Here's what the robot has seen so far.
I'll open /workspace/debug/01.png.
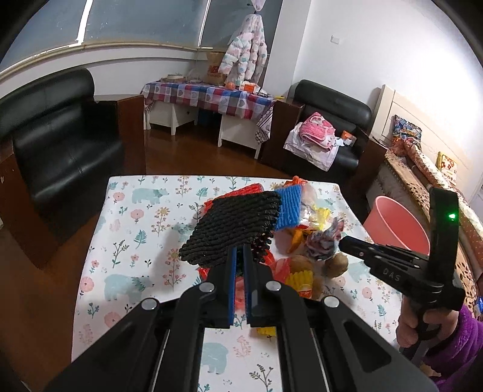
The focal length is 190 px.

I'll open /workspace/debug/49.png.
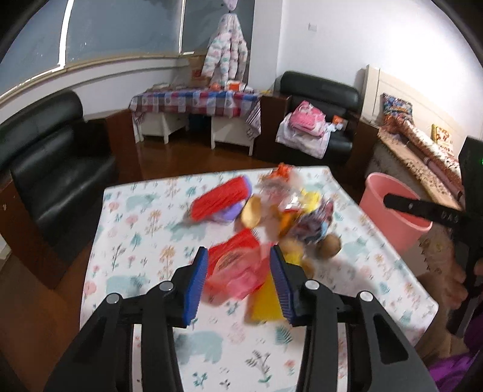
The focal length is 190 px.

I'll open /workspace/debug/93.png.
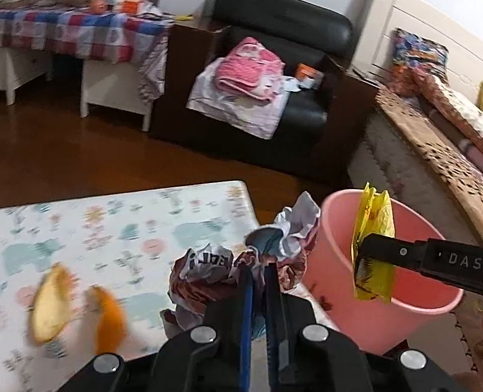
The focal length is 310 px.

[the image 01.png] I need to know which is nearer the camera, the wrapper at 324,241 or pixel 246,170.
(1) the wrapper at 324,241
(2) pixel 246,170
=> (1)
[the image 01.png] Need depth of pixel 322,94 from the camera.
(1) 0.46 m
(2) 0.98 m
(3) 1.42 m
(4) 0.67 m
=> (3)
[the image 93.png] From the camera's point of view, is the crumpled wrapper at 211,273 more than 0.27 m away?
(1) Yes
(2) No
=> (2)
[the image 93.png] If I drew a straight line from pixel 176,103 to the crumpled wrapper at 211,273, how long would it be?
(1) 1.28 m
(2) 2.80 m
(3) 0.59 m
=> (1)
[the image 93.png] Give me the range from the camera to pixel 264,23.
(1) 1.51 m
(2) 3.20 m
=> (1)
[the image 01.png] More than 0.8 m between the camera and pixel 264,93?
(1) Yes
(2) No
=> (1)
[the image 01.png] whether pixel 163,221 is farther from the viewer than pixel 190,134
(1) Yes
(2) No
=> (2)
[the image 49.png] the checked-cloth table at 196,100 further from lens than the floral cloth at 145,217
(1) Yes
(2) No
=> (1)
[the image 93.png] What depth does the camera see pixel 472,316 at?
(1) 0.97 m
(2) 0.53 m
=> (2)
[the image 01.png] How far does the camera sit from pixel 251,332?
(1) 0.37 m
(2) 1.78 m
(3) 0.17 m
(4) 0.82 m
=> (3)
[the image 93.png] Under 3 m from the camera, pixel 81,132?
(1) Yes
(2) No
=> (1)
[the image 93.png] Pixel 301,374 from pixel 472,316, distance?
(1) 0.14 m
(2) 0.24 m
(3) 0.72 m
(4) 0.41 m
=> (3)
